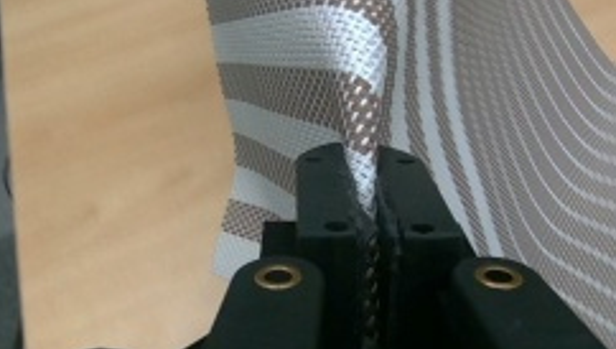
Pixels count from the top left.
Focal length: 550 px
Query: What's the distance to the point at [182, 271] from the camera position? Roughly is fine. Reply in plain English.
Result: Its depth is about 24cm.
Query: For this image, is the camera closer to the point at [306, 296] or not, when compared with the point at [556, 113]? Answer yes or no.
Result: Yes
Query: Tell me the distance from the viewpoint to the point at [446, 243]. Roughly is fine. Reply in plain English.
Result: I'd estimate 8cm.
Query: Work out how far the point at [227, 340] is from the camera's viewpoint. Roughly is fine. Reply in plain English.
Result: Close to 6cm.
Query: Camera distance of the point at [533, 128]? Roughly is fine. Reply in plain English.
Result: Its depth is about 24cm.
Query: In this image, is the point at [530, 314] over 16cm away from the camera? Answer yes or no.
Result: No
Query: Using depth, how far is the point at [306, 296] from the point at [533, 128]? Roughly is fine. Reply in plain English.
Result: I get 19cm.
